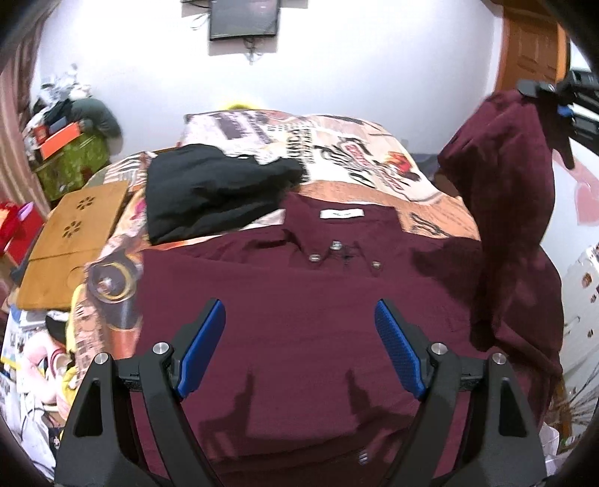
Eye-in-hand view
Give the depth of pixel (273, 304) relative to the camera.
About 24.7 cm

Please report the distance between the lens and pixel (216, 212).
About 34.9 cm

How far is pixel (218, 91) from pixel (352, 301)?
About 144.2 cm

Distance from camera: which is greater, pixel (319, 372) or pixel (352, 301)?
Pixel (352, 301)

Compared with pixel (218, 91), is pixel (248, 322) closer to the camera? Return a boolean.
True

